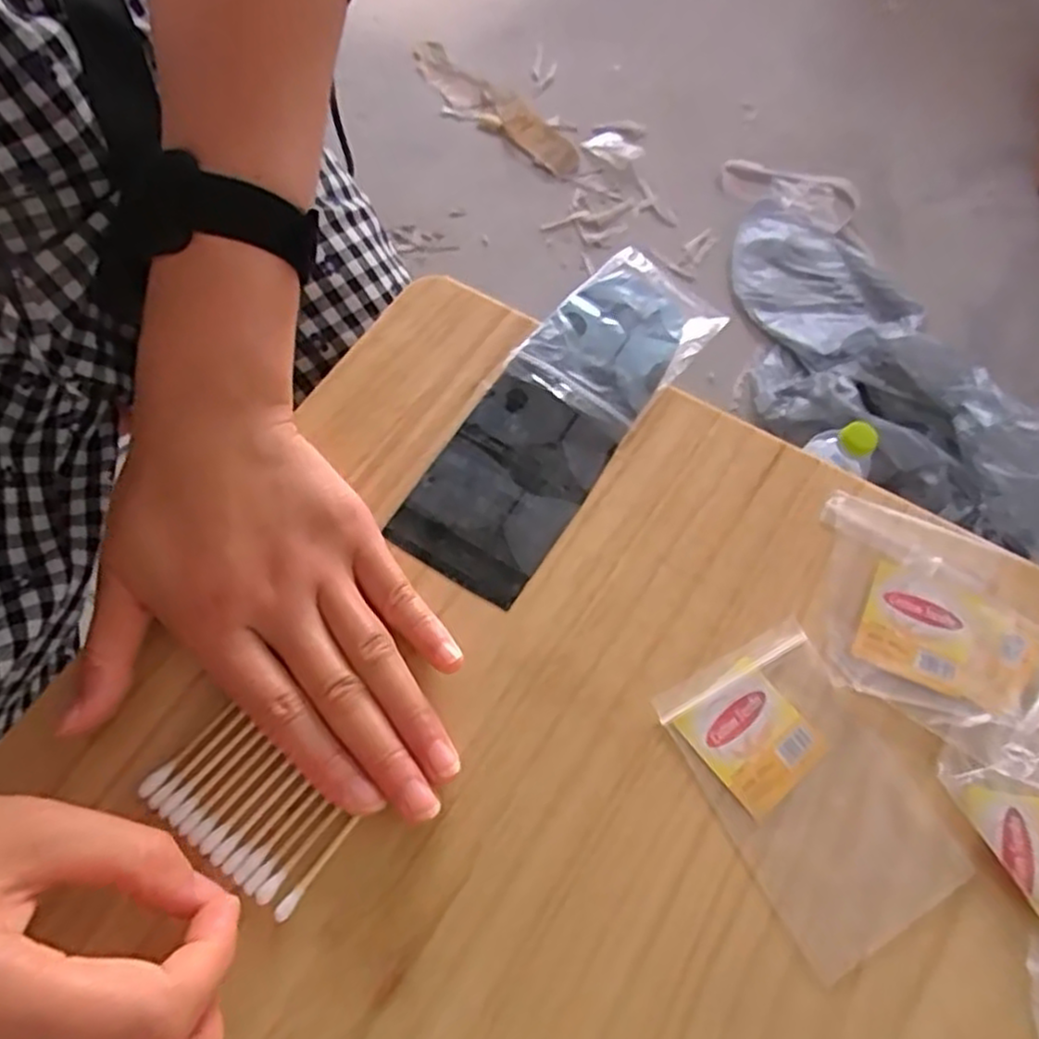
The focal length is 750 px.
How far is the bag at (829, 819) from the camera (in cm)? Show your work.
Opposite edges: (720, 659), (899, 935)
Actual size: about 11.4 cm
Size in pixels = sqrt((899 - 720)^2 + (935 - 659)^2) = 329 px
Distance from the camera = focal length * actual size / size in pixels = 750 * 11.4 / 329 = 26.0 cm
